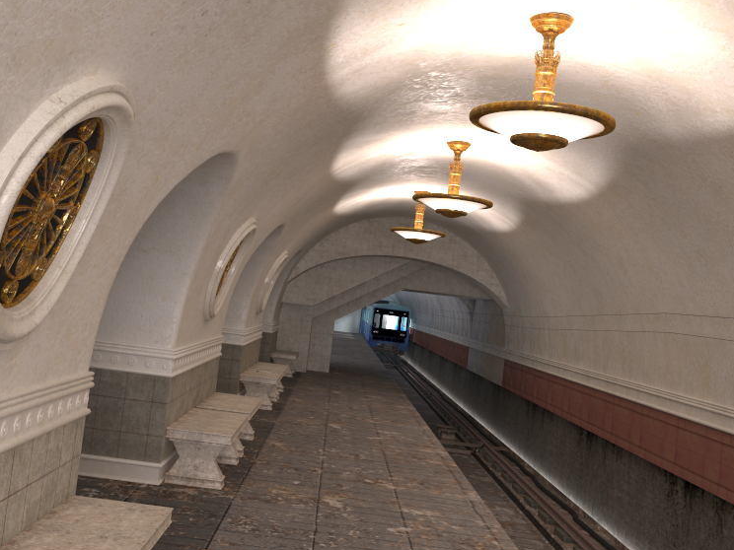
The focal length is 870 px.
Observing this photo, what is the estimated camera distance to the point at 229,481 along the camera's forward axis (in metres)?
8.40

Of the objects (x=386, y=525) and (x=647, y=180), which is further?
(x=647, y=180)

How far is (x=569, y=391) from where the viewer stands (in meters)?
15.4

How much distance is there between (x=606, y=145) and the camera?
9.08 m

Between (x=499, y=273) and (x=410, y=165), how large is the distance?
7759 mm

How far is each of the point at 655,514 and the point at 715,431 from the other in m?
2.15

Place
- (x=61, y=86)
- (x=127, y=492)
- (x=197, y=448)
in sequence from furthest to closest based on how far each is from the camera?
(x=197, y=448), (x=127, y=492), (x=61, y=86)

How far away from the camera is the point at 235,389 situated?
13872 mm

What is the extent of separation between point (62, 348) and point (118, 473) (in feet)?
11.9

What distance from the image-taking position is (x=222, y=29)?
13.9 feet

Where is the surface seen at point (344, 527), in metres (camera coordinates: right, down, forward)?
(-0.19, 2.07, 7.24)

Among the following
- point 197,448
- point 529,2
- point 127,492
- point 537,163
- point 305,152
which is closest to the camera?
point 529,2

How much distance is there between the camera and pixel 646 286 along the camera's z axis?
11254 millimetres

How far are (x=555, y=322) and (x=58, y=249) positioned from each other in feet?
44.0

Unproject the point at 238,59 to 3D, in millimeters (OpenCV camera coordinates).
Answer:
(-716, -1200, 4801)

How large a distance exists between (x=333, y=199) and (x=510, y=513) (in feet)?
18.8

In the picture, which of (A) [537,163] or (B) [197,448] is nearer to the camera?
(B) [197,448]

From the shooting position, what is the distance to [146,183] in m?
5.00

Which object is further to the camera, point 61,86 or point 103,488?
point 103,488

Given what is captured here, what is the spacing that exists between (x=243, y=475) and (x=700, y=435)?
5077mm

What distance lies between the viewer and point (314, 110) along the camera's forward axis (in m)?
7.32

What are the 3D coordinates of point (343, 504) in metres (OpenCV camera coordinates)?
(-0.22, 2.10, 8.09)

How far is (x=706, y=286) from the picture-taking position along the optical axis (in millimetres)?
9487
